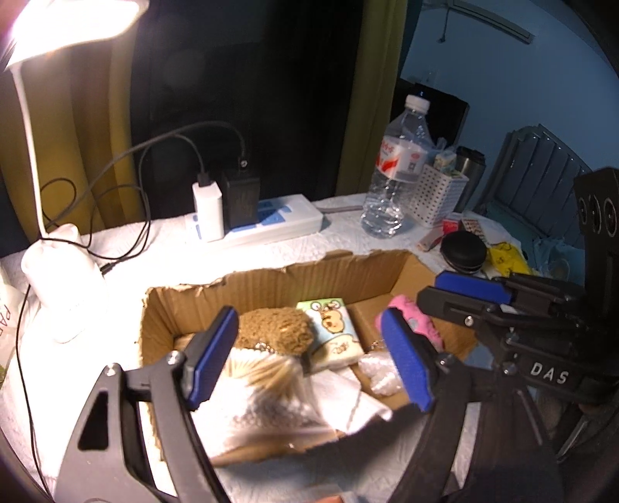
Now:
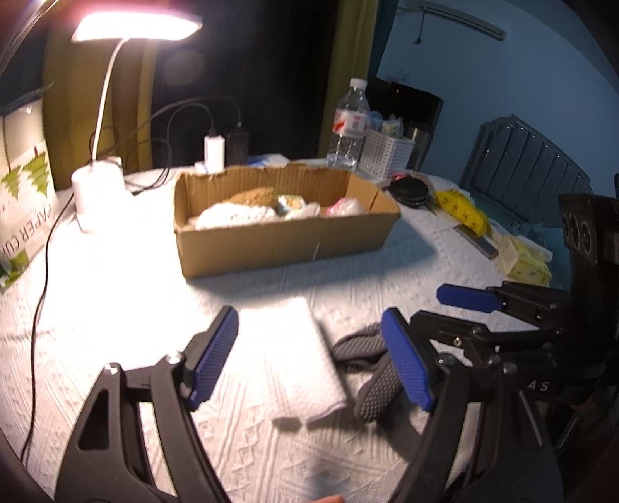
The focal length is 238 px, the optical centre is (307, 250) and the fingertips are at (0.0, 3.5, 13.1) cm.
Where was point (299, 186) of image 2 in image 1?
[338, 283]
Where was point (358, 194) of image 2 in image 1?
[415, 284]
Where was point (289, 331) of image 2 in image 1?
out of view
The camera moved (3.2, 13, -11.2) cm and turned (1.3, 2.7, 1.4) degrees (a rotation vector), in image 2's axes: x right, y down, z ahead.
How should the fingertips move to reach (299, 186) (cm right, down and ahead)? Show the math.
In image 1: (338, 283)
Lens distortion: small
With the camera's turn undone = (338, 283) rotated by (-1.3, -2.7, -1.4) degrees = (328, 288)
Disparity in y = 288 − 186 = 102 px
Pixels from centre = 288 − 250 = 38 px
Depth = (focal length × move down − pixels from centre × move ahead) ÷ disparity = (238 × 13 − 38 × (-11.2)) ÷ 102 = (3094 − (-425.6)) ÷ 102 = 3519.6 ÷ 102 = 34.5 cm
Right of the camera ≈ -1.2 cm
Down from the camera ≈ -9.5 cm
Offset = (right, down, depth) − fingertips = (-1.2, -9.5, 34.5) − (0.0, 3.5, 13.1) = (-1.2, -13.0, 21.4) cm
Between the fingers? no
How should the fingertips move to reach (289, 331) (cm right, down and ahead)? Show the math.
In image 1: out of view, so can't triangulate
Depth by eye ≈ 19.2 cm
Right of the camera ≈ -1.5 cm
Down from the camera ≈ 6.8 cm
Offset = (right, down, depth) − fingertips = (-1.5, 6.8, 19.2) − (0.0, 3.5, 13.1) = (-1.5, 3.3, 6.1) cm
Between the fingers? no
